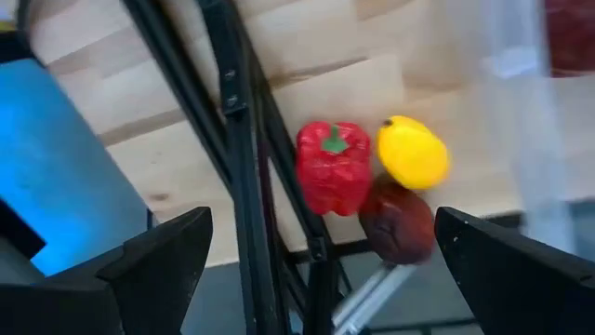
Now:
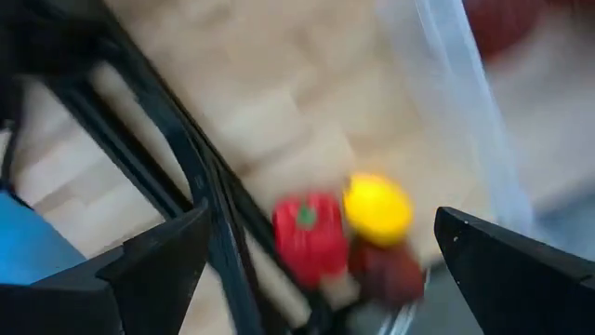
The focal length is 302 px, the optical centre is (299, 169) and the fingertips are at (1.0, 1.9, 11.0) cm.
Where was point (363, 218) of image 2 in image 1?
[394, 162]
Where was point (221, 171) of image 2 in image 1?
[255, 72]
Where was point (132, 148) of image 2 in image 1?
[158, 14]
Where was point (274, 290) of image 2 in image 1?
[281, 213]
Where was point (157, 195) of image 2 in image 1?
[179, 82]
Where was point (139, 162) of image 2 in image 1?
[165, 36]
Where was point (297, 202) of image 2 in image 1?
[328, 128]
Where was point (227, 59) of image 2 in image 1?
out of view
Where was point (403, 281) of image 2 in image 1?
[417, 235]
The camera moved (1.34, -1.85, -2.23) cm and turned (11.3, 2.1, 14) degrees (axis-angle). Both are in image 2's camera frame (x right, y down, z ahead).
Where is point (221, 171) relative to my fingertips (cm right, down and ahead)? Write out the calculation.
Match in image 1: (255, 72)
Lens distortion: small
With the camera's turn undone = (255, 72) rotated by (-11.3, -2.1, -14) degrees = (231, 148)
Parallax in y = 148 - 171 = -23 px
Pixels from centre = 148 - 169 = -21 px
Depth = (focal length * move down - pixels from centre * move ahead) / parallax = (302 * (-1.85) - (-21) * (-2.23)) / (-23) = (-558.7 - 46.83) / (-23) = -605.53 / (-23) = 26.3 cm
Right of the camera = (x - centre x) * depth / focal length = (221 - 299) * 26.3 / 302 = -6.8 cm
Down from the camera = (y - centre y) * depth / focal length = (171 - 169) * 26.3 / 302 = 0.2 cm
Offset = (right, down, depth) - fingertips = (-6.8, 0.2, 26.3) - (1.0, 1.9, 11.0) = (-7.8, -1.7, 15.3) cm
Between the fingers? no
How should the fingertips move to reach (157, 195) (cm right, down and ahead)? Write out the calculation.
Match in image 1: (179, 82)
Lens distortion: small
With the camera's turn undone = (179, 82) rotated by (-11.3, -2.1, -14) degrees = (159, 175)
Parallax in y = 175 - 195 = -20 px
Pixels from centre = 175 - 169 = 6 px
Depth = (focal length * move down - pixels from centre * move ahead) / parallax = (302 * (-1.85) - 6 * (-2.23)) / (-20) = (-558.7 - (-13.38)) / (-20) = -545.32 / (-20) = 27.3 cm
Right of the camera = (x - centre x) * depth / focal length = (157 - 299) * 27.3 / 302 = -12.8 cm
Down from the camera = (y - centre y) * depth / focal length = (195 - 169) * 27.3 / 302 = 2.4 cm
Offset = (right, down, depth) - fingertips = (-12.8, 2.4, 27.3) - (1.0, 1.9, 11.0) = (-13.8, 0.5, 16.3) cm
Between the fingers? no
